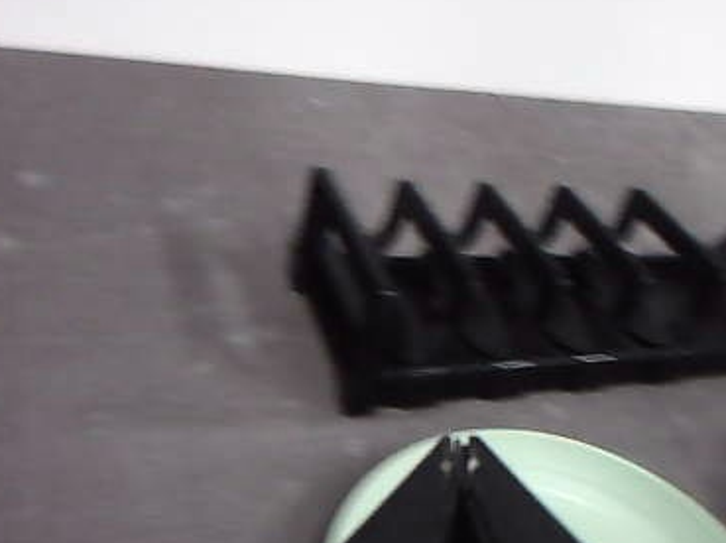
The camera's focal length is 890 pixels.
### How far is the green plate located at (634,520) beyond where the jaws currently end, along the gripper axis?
Close to 244 mm.

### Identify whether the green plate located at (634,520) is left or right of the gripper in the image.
Pretty sure it's right.

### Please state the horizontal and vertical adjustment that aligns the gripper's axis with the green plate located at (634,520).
You'd move 83 mm right and 181 mm down.

